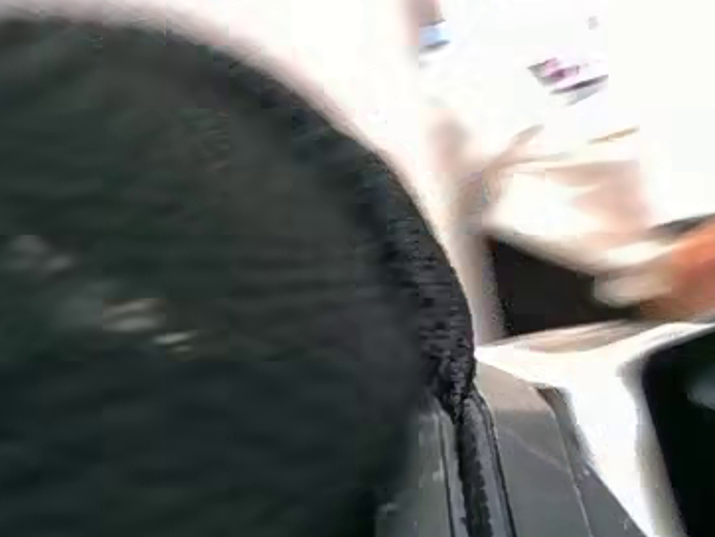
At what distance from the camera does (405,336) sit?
0.080 metres

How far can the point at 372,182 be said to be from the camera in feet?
0.285

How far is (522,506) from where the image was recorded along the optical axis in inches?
2.65

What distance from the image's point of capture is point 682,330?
14.3 cm

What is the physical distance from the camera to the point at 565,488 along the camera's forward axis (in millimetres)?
70

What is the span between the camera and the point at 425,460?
0.237 ft

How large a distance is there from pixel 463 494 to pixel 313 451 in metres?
0.015

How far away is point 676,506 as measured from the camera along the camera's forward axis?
140 millimetres

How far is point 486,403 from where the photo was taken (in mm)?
80

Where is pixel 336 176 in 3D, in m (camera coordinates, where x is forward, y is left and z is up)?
(0.083, 0.002, 0.010)

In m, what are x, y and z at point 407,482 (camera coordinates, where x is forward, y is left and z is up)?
(0.070, -0.005, -0.019)

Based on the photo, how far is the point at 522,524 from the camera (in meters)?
0.066

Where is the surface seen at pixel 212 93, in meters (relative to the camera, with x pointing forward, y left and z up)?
(0.076, 0.014, 0.017)
